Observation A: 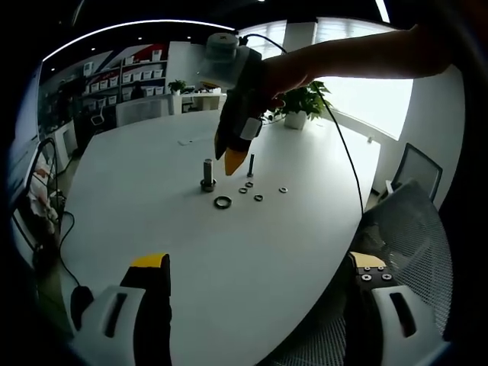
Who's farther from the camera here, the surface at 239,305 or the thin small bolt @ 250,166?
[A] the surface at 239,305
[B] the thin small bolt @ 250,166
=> [B]
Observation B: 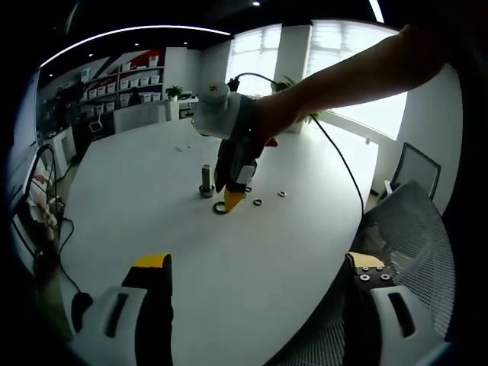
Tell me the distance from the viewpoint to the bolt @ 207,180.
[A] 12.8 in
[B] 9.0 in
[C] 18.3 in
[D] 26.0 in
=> [A]
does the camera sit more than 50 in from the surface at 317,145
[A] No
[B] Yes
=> [A]
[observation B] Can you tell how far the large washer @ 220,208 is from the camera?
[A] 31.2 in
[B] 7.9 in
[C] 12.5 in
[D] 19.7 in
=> [C]
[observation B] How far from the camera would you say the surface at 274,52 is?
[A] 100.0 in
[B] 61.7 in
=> [A]
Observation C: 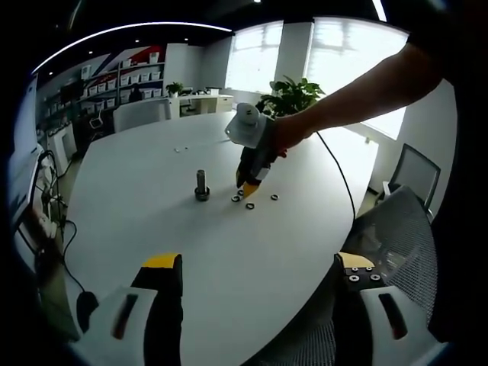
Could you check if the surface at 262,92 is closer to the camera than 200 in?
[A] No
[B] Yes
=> [B]
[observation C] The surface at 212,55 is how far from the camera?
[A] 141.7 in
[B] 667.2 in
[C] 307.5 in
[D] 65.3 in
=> [A]
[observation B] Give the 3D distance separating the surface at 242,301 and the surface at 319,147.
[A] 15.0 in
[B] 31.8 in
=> [B]
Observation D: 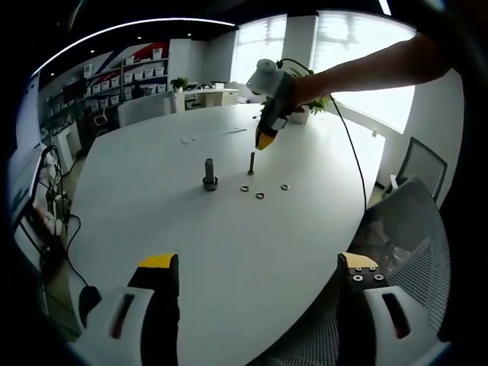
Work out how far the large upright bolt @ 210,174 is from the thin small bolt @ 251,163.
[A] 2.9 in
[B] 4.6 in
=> [B]
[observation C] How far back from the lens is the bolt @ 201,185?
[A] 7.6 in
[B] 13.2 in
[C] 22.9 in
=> [B]
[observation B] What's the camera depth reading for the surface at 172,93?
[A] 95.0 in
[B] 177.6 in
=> [A]
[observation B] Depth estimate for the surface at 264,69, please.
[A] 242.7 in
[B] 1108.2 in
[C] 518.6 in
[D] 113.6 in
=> [D]
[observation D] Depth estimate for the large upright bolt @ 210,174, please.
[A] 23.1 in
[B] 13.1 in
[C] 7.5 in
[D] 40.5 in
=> [B]
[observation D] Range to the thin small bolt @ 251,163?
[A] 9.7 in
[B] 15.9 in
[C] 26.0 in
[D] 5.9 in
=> [B]
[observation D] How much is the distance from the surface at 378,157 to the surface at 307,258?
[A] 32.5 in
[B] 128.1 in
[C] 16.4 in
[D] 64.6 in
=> [A]
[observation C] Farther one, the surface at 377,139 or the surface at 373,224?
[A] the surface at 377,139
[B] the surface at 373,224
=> [A]
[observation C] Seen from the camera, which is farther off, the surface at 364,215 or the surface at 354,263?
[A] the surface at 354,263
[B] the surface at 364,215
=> [B]
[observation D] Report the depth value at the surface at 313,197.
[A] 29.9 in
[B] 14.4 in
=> [B]
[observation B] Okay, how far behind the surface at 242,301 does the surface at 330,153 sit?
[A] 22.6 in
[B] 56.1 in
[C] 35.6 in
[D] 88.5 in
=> [A]
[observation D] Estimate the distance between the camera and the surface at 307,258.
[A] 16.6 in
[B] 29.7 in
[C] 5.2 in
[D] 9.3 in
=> [D]
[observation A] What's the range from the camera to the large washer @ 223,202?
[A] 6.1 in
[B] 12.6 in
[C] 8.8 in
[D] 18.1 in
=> [B]
